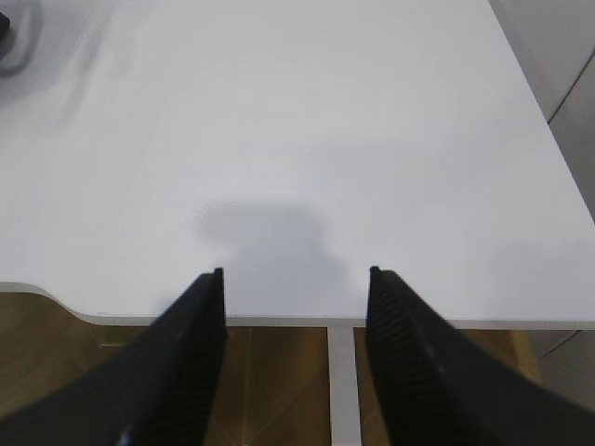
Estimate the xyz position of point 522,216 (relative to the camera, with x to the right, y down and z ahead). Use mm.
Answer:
(187, 9, 387)

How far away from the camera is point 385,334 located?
0.104 meters

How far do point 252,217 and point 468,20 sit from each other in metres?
0.381

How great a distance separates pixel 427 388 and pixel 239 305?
0.263 metres

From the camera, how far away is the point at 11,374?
101.6cm

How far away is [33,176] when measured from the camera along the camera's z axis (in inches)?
15.19

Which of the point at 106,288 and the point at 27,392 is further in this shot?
the point at 27,392

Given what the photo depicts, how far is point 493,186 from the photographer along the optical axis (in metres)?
0.405

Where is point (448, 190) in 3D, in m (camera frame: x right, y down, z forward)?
(0.130, -0.013, 0.400)

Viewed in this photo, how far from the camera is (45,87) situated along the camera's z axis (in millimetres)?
449

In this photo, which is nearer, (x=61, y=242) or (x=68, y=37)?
(x=61, y=242)

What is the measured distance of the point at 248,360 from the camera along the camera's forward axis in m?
1.068

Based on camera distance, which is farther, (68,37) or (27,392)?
(27,392)

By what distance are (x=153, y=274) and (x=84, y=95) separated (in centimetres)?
21.6

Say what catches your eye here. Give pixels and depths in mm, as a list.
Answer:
- white table leg [343, 391]: 1012 mm

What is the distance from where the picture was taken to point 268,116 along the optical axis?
0.443m

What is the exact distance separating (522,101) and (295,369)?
2.623 feet

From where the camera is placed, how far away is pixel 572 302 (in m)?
0.343
